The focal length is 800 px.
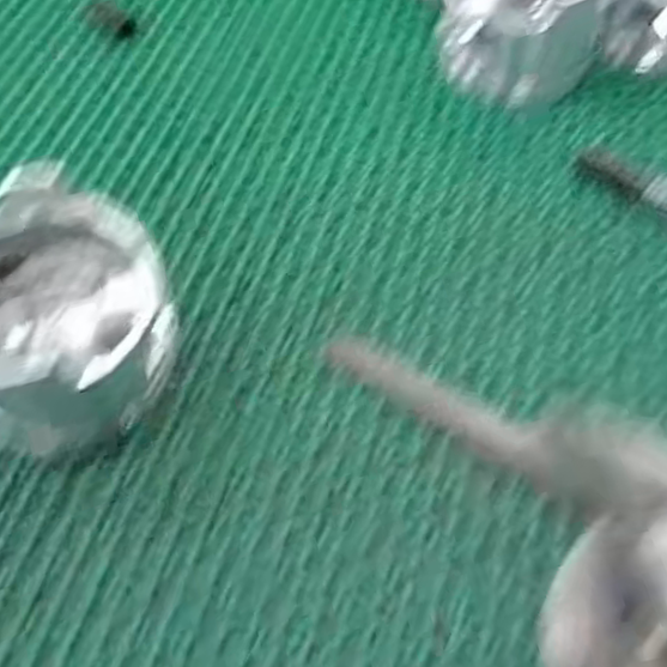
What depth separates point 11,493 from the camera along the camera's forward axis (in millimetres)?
337

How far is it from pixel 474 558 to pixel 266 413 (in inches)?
4.02

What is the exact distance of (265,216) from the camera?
0.400 m

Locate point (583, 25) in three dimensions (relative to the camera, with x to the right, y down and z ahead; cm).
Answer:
(13.9, -17.1, 42.5)

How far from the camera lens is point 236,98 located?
0.438 metres

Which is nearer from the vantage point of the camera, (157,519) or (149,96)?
(157,519)

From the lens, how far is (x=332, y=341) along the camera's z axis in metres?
0.368

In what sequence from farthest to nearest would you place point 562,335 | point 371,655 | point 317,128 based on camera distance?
point 317,128 > point 562,335 > point 371,655

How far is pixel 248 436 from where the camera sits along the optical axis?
1.146ft

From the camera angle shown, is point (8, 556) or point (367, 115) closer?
point (8, 556)

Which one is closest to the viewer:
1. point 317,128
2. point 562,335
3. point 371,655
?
point 371,655

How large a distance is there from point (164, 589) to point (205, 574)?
1.6cm

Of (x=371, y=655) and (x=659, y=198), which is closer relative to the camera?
(x=371, y=655)

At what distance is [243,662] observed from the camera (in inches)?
12.24

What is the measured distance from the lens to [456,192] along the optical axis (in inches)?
16.11

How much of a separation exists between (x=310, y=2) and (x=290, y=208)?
161mm

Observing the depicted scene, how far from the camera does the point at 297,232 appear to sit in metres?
0.397

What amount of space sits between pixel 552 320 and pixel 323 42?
0.216 metres

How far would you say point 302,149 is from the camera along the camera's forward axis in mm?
422

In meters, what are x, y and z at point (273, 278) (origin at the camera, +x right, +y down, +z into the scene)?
(-0.029, -0.027, 0.383)

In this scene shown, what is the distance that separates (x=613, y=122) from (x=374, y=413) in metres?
0.218

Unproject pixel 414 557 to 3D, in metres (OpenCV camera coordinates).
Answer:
(0.032, 0.085, 0.328)

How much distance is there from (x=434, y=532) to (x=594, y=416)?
0.281 ft
